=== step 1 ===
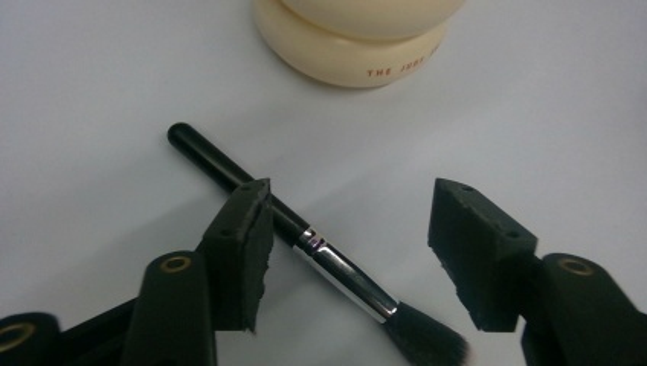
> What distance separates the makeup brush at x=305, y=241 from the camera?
13.3 centimetres
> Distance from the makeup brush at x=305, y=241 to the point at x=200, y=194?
5.1 centimetres
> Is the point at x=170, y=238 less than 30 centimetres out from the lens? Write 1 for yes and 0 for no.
1
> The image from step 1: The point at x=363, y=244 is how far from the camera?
14.6 centimetres
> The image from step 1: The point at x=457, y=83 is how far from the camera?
18.4 centimetres
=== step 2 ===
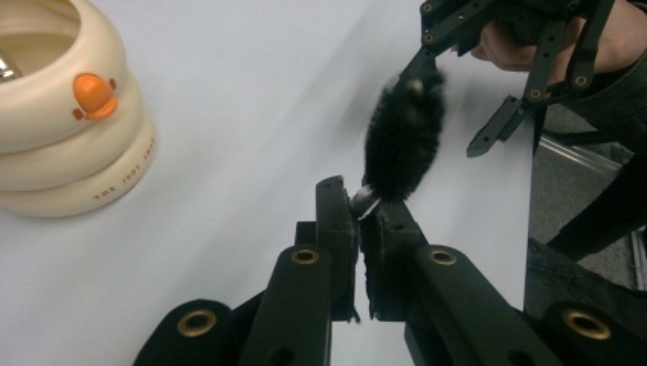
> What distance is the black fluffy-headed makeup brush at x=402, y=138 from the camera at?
7.7 centimetres
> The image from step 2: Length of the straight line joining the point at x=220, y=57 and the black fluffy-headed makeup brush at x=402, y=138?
27.4 centimetres
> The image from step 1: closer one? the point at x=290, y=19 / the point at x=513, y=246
the point at x=513, y=246
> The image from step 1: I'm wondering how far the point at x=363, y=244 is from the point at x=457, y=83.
10.7 centimetres
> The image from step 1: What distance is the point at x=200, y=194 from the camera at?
14.4 centimetres
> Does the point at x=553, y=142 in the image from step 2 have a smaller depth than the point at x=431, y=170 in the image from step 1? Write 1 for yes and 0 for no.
0
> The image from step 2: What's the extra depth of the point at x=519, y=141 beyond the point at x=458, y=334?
26.9 centimetres
